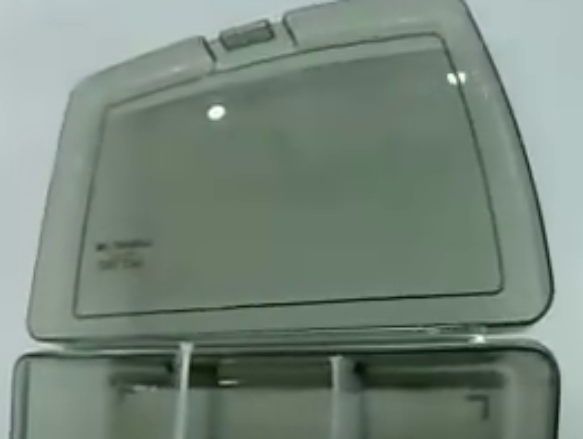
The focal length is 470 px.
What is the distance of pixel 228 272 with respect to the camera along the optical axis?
141 millimetres

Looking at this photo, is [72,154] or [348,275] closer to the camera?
[348,275]

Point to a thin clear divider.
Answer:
(181, 435)

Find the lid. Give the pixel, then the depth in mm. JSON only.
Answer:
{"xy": [288, 179], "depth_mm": 148}

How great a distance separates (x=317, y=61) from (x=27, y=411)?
15.7cm

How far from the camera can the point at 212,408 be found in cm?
15.5

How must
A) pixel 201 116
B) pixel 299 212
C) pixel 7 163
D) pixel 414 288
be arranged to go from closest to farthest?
pixel 414 288
pixel 299 212
pixel 201 116
pixel 7 163

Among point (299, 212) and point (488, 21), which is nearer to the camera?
point (299, 212)

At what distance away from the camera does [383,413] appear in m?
0.140

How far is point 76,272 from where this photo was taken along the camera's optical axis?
15.6 centimetres

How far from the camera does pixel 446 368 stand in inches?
5.48

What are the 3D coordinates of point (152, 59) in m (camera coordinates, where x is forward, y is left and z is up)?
(0.180, 0.052, 0.068)

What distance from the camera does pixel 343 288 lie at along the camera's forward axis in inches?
5.06

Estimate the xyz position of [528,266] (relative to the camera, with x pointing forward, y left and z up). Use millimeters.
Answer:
(114, -63, -8)

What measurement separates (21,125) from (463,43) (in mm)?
234

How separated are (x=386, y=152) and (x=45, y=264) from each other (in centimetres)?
12.7

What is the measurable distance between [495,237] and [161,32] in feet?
0.619

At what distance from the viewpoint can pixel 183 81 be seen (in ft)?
0.573

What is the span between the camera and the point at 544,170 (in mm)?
153
